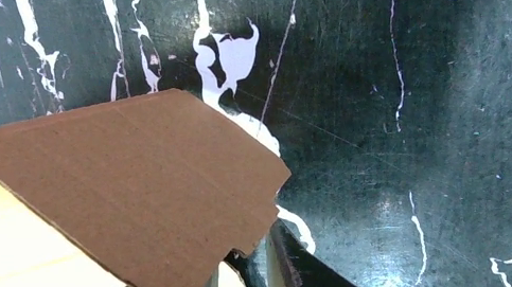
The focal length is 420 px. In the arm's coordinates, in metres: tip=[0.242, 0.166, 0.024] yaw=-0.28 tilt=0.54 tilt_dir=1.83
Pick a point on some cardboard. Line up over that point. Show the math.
Cardboard: pixel (149, 185)
Where the gripper would land: (256, 209)
Gap right in the image ≈ -0.009 m
Gap up in the image ≈ 0.036 m
Image right, in the arm's axes = (cos(yaw), sin(yaw)) = (cos(-0.28), sin(-0.28)) = (0.961, -0.276)
Image up, in the arm's axes = (-sin(yaw), cos(yaw)) = (0.276, 0.961)
Move = gap right × image right + gap up × image up = -0.009 × (0.961, -0.276) + 0.036 × (0.276, 0.961) = (0.001, 0.037) m
Target = tip + move = (0.242, 0.166) + (0.001, 0.037) = (0.243, 0.203) m
Length of the move = √(0.001² + 0.037²) = 0.037 m
Lined up to begin with (within 0.02 m)? 0.037 ≥ 0.02, so no
